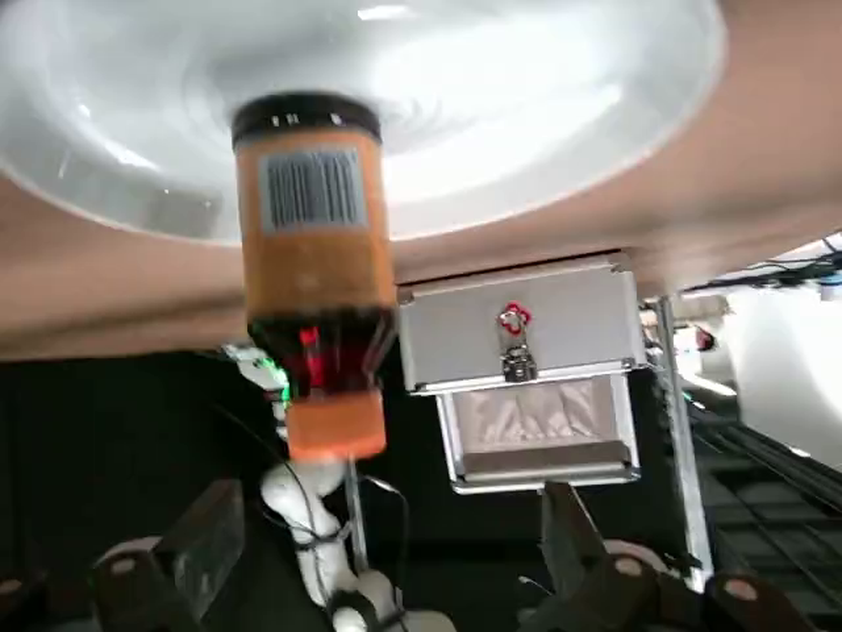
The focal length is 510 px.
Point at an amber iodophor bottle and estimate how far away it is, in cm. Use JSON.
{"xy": [320, 282], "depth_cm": 13.4}
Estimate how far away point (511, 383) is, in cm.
51.9
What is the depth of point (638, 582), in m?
0.09
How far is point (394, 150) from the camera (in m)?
0.18
